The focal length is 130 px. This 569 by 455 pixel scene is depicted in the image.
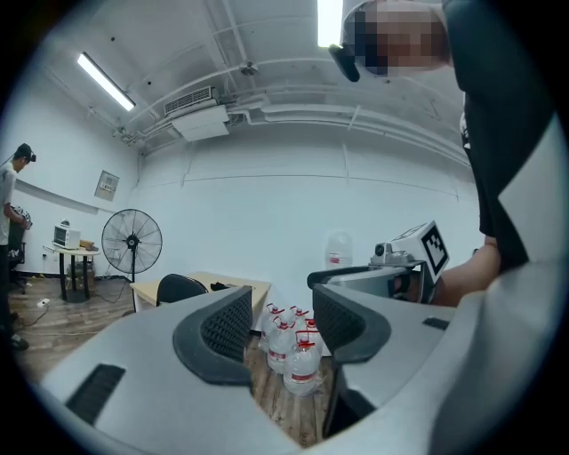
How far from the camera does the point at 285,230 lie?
1726 millimetres

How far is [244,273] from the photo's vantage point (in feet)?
5.494

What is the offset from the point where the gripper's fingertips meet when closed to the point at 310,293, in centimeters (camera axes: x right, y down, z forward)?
(33.4, 80.9, 144.2)

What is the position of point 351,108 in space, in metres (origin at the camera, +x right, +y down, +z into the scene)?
(0.865, -1.474, 1.272)

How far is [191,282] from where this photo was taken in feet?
2.160

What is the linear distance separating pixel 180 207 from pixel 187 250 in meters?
0.767

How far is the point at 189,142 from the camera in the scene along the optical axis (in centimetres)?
225.7

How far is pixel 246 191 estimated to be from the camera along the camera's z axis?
188.7cm

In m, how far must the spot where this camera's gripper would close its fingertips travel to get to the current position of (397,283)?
0.126

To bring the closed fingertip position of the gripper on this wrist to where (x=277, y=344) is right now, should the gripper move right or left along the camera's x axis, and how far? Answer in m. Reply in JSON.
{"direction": "left", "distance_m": 0.058}

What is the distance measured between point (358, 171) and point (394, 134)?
838 mm

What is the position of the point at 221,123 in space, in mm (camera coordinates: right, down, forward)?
(-947, -1574, 1669)

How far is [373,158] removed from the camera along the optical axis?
1.805 metres

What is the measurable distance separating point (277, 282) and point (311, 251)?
0.582 meters

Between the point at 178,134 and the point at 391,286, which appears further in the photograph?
the point at 178,134

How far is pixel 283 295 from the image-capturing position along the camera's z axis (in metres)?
1.579

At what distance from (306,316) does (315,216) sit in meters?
1.238

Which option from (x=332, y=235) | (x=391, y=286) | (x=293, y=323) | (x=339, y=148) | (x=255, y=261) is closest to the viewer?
(x=391, y=286)

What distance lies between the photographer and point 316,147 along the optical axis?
192.0cm

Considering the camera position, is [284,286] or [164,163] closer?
[284,286]

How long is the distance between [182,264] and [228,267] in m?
0.850

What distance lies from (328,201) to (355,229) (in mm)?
521

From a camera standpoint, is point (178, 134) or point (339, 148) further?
point (178, 134)

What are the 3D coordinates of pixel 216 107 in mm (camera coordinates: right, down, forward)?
(-926, -1627, 1392)

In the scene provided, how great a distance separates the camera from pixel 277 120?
1579mm

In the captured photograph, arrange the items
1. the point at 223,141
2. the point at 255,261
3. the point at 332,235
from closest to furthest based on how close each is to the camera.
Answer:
the point at 332,235
the point at 255,261
the point at 223,141

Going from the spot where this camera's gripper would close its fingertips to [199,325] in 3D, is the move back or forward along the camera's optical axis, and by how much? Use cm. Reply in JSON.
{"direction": "back", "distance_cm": 6.0}
